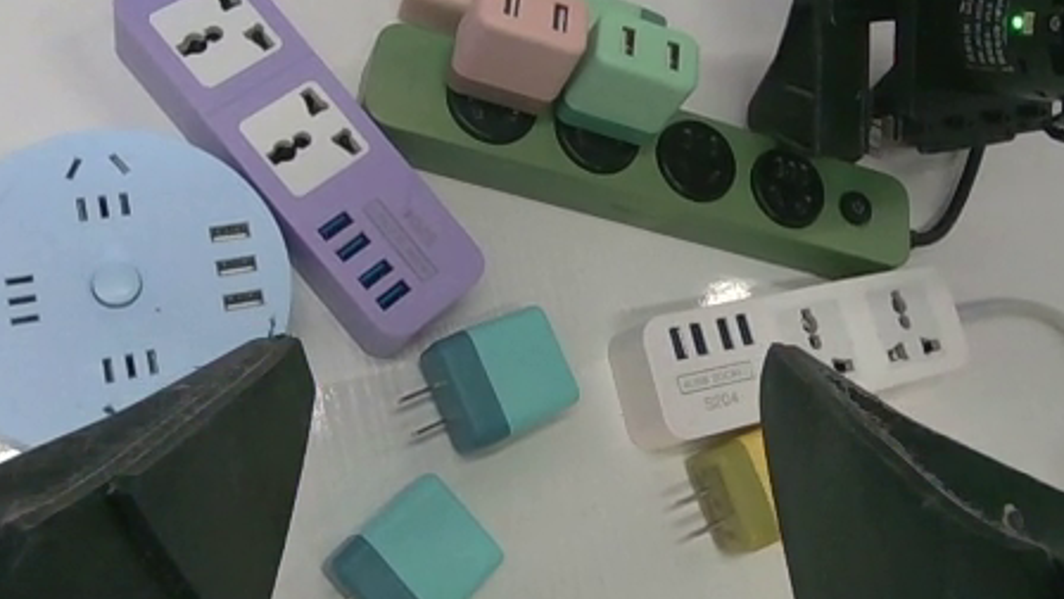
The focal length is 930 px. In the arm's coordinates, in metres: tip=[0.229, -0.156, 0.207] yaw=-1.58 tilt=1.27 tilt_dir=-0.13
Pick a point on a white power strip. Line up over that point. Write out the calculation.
White power strip: at (887, 329)
Spot straight below the gripper: (342, 483)
Offset right in the picture ≈ 0.218 m
Offset up in the picture ≈ 0.073 m
Picture right, in the arm's axes = (cos(yaw), sin(yaw)) = (cos(-1.58), sin(-1.58)) = (-0.009, -1.000)
Picture up, in the arm's axes = (-sin(yaw), cos(yaw)) = (1.000, -0.009)
Move = offset right × picture right + offset up × picture up = 0.218 × (-0.009, -1.000) + 0.073 × (1.000, -0.009) = (0.071, -0.219) m
New position = tip + move = (0.229, -0.156) + (0.071, -0.219) = (0.300, -0.375) m
Distance to move = √(0.071² + (-0.219)²) = 0.230 m
Already lined up (within 0.02 m)? 0.230 ≥ 0.02, so no
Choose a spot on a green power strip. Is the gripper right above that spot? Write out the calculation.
Green power strip: at (718, 186)
Spot straight below the gripper: (342, 483)
Offset right in the picture ≈ 0.138 m
Offset up in the picture ≈ 0.125 m
Picture right, in the arm's axes = (cos(yaw), sin(yaw)) = (cos(-1.58), sin(-1.58)) = (-0.009, -1.000)
Picture up, in the arm's axes = (-sin(yaw), cos(yaw)) = (1.000, -0.009)
Move = offset right × picture right + offset up × picture up = 0.138 × (-0.009, -1.000) + 0.125 × (1.000, -0.009) = (0.124, -0.139) m
New position = tip + move = (0.229, -0.156) + (0.124, -0.139) = (0.353, -0.295) m
Distance to move = √(0.124² + (-0.139)²) = 0.186 m
Lined up (within 0.02 m)? 0.186 ≥ 0.02, so no
